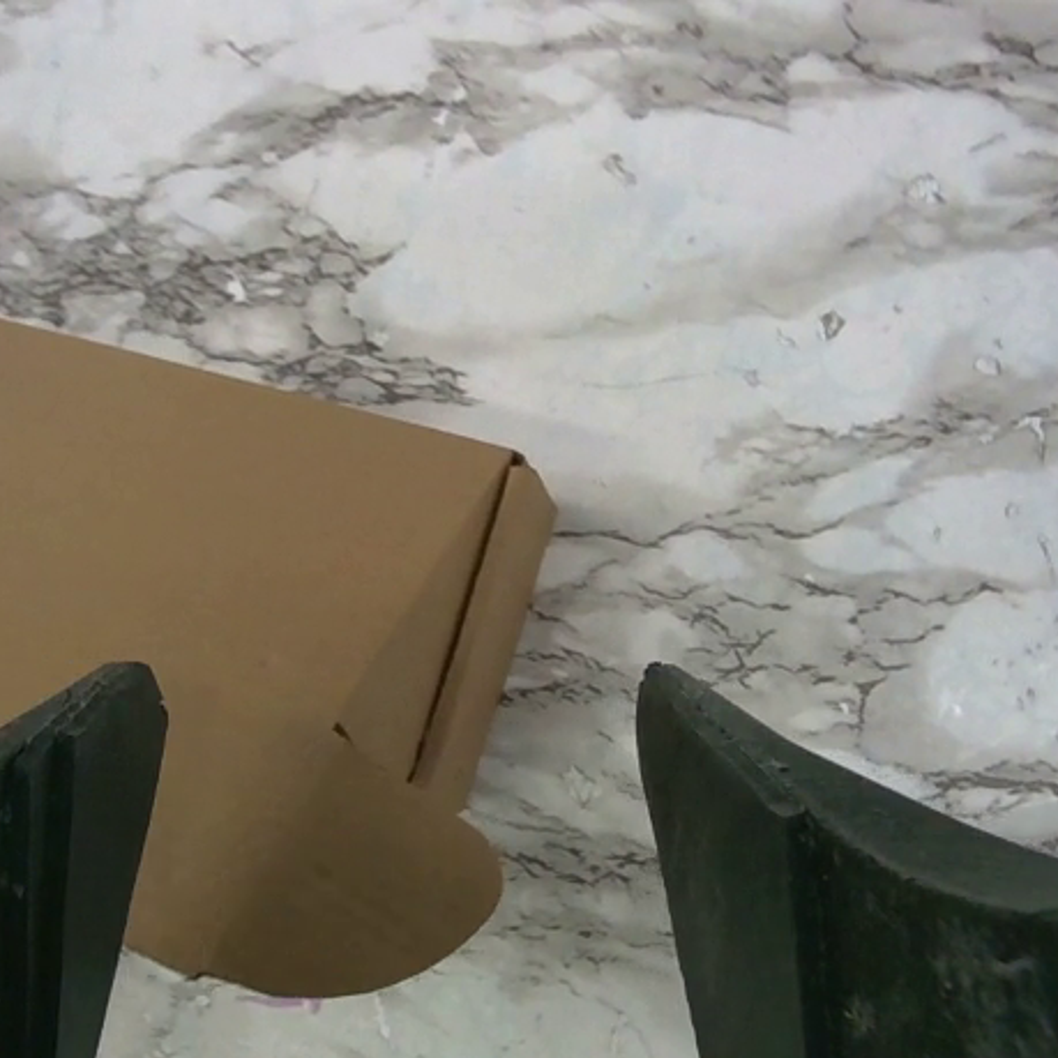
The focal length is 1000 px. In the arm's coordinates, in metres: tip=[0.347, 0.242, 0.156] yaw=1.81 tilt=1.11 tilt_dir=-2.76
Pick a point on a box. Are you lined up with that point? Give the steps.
Box: pixel (61, 505)
Where the gripper would land if it went straight down: (551, 728)
Offset right in the picture ≈ -0.095 m
Offset up in the picture ≈ 0.047 m
Picture right, in the arm's axes = (cos(yaw), sin(yaw)) = (cos(1.81), sin(1.81)) = (-0.237, 0.972)
Picture up, in the arm's axes = (-sin(yaw), cos(yaw)) = (-0.972, -0.237)
Move = offset right × picture right + offset up × picture up = -0.095 × (-0.237, 0.972) + 0.047 × (-0.972, -0.237) = (-0.023, -0.103) m
Target = tip + move = (0.347, 0.242) + (-0.023, -0.103) = (0.324, 0.139) m
Length of the move = √((-0.023)² + (-0.103)²) = 0.106 m
Lined up (within 0.02 m)? 0.106 ≥ 0.02, so no
